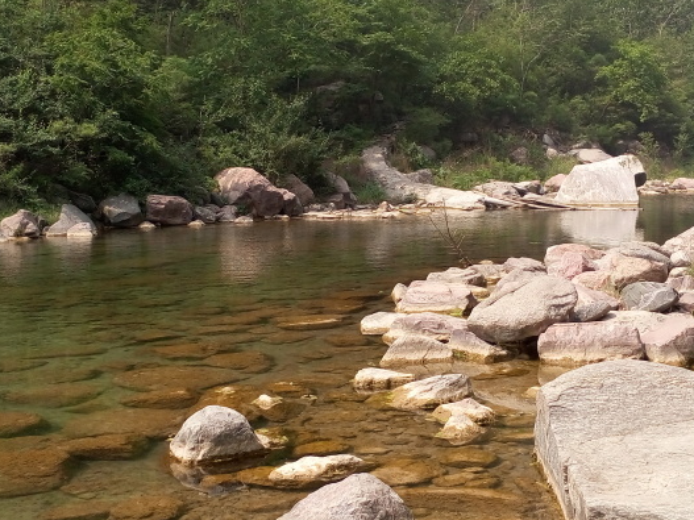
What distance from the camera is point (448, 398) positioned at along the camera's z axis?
6328mm

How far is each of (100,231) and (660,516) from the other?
18.4m

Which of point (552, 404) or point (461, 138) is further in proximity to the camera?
point (461, 138)

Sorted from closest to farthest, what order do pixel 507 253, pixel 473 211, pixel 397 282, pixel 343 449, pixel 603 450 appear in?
pixel 603 450, pixel 343 449, pixel 397 282, pixel 507 253, pixel 473 211

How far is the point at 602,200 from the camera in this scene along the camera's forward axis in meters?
29.4

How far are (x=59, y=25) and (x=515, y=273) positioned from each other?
59.4 ft

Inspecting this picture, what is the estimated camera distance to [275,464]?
5140 mm

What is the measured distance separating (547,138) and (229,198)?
68.9ft

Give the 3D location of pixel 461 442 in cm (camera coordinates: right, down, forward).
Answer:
(75, 119, 555)

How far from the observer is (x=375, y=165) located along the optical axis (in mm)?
30992

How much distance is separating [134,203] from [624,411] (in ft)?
60.6

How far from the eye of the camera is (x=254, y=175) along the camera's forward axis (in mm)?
24679

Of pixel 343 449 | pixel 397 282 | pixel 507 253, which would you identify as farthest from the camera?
pixel 507 253

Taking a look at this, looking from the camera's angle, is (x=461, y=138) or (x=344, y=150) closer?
(x=344, y=150)

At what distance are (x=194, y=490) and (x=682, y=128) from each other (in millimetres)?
45392

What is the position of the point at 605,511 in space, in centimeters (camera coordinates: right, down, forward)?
(116, 113, 382)

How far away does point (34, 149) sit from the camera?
20.2m

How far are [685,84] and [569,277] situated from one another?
132 ft

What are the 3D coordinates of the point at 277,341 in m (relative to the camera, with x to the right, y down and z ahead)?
(-0.71, 0.82, 8.60)

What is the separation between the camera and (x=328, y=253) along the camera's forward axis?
1599cm

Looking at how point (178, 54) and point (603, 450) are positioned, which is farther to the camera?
point (178, 54)

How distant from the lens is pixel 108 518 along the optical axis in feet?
14.4

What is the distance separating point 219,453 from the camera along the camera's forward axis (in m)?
5.16
